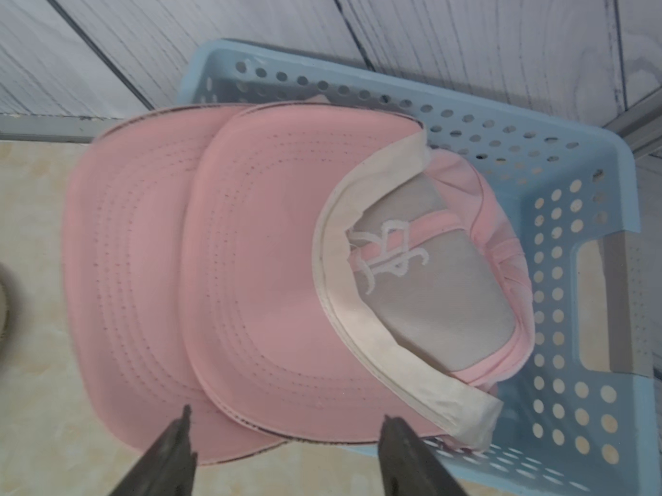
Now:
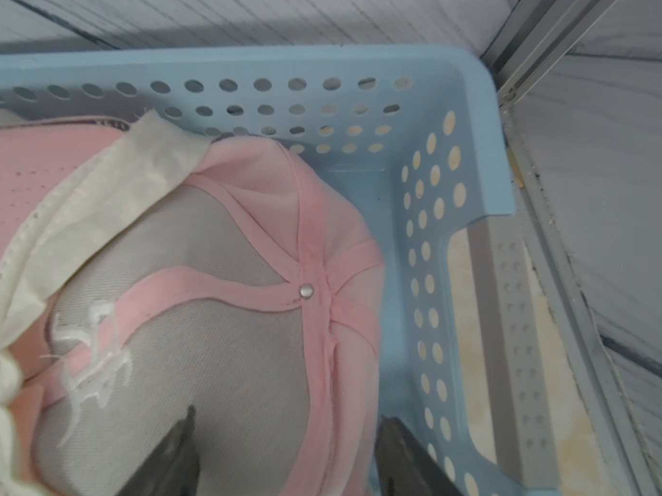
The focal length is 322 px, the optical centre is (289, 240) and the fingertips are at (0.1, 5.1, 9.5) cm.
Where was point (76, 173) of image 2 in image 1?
[392, 144]
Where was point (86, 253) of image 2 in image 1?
[382, 193]
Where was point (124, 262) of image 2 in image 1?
[409, 201]
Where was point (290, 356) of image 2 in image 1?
[496, 280]
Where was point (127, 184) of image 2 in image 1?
[405, 160]
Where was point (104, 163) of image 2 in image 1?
[402, 143]
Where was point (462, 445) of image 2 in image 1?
[574, 367]
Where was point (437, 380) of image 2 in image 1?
[554, 333]
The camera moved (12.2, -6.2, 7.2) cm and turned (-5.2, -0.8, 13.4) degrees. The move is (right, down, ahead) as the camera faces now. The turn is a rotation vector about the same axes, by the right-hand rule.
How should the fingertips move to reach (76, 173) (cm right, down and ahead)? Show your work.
Match in image 1: (392, 144)
Lens distortion: small
With the camera's turn undone = (392, 144) rotated by (5.2, 0.8, -13.4) degrees = (371, 88)
Disparity in x = 371 - 76 = 295 px
Pixels from centre = 371 - 289 = 82 px
Depth = (focal length × move right - pixels from centre × move ahead) / disparity = (322 × 12.2 - 82 × 7.2) / 295 = (3928.4 - 590.4) / 295 = 3338 / 295 = 11.3 cm
Right of the camera ≈ -7.5 cm
Down from the camera ≈ -2.2 cm
From the fingertips = (right, down, depth) - fingertips = (-7.5, -2.2, 11.3) - (0.1, 5.1, 9.5) = (-7.6, -7.3, 1.8) cm
Is that point where the fingertips would close? no
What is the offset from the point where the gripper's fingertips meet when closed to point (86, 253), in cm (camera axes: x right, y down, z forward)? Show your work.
Match in image 1: (382, 193)
Lens distortion: small
With the camera's turn undone = (382, 193) rotated by (5.2, 0.8, -13.4) degrees = (372, 141)
Disparity in x = 372 - 86 = 286 px
Pixels from centre = 372 - 289 = 83 px
Depth = (focal length × move right - pixels from centre × move ahead) / disparity = (322 × 12.2 - 83 × 7.2) / 286 = (3928.4 - 597.6) / 286 = 3330.8 / 286 = 11.6 cm
Right of the camera = (x - centre x) × depth / focal length = (86 - 289) × 11.6 / 322 = -7.3 cm
Down from the camera = (y - centre y) × depth / focal length = (253 - 240) × 11.6 / 322 = 0.5 cm
From the fingertips = (right, down, depth) - fingertips = (-7.3, 0.5, 11.6) - (0.1, 5.1, 9.5) = (-7.4, -4.6, 2.1) cm
Is that point where the fingertips would close? no
